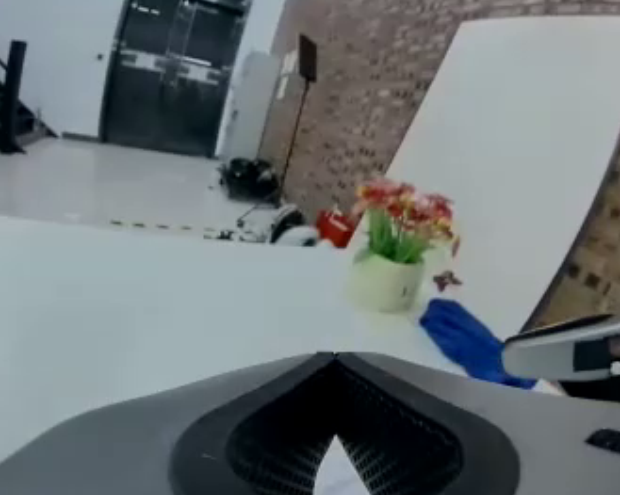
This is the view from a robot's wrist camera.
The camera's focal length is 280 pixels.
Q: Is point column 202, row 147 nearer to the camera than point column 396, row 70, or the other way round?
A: point column 396, row 70
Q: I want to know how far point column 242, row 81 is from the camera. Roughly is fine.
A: 3.5 metres
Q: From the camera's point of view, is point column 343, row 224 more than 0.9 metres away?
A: yep
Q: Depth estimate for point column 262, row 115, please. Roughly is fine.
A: 3.8 metres
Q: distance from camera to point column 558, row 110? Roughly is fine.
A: 0.7 metres
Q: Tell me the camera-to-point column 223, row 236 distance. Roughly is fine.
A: 1.9 metres
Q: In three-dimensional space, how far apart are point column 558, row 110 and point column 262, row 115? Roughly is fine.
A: 3.7 metres
